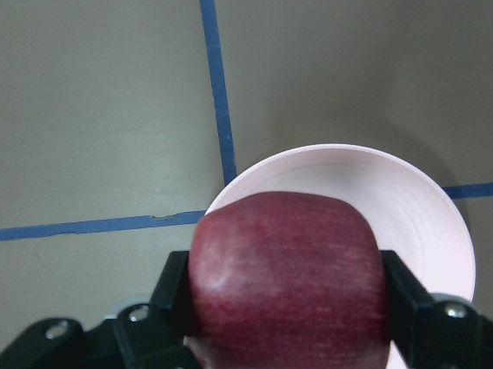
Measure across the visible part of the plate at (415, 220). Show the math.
Actual size ≈ 15.5 cm
Edge pixels: (252, 166), (471, 245)
Size in pixels = √((471 - 252)² + (245 - 166)²) = 233 px
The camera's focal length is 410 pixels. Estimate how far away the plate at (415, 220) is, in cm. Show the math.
Distance = focal length · actual size / size in pixels = 410 · 15.5 / 233 = 27.3 cm
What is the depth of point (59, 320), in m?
0.102
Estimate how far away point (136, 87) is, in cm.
28.8
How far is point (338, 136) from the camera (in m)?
0.288
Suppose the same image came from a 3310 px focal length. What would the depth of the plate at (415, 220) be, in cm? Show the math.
Distance = focal length · actual size / size in pixels = 3310 · 15.5 / 233 = 220.2 cm
